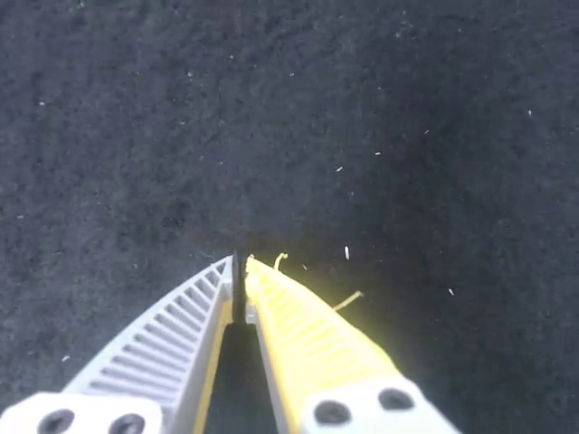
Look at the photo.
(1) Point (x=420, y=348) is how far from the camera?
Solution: 0.140 metres
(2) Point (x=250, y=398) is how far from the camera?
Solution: 0.131 metres
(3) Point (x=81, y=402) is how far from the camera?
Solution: 0.072 metres
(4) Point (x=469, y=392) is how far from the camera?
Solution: 0.141 metres
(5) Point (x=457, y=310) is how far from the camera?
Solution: 0.143 metres
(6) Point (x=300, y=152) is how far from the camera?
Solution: 0.142 metres
